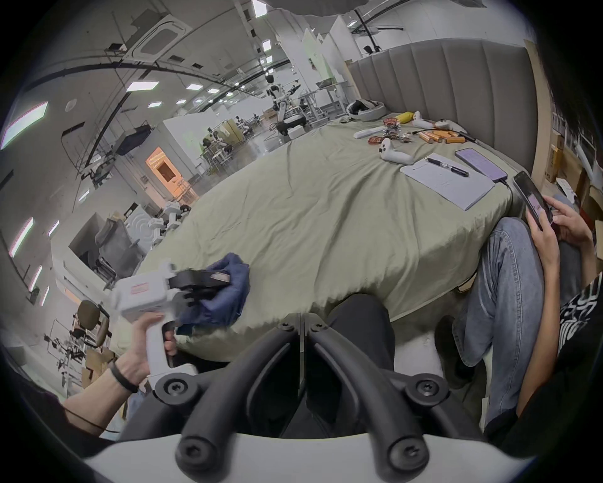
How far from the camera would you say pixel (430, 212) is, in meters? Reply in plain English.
Along the camera's viewing axis, pixel (430, 212) is 0.28 m out.

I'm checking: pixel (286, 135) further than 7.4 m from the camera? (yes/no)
no

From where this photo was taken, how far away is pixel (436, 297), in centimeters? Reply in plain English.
Relative to the camera, pixel (436, 297) sits at a depth of 29 cm.

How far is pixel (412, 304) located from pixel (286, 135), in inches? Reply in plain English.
The direct distance between pixel (412, 304) and pixel (286, 135) works out to 170 in.

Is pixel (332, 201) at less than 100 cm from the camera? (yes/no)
yes

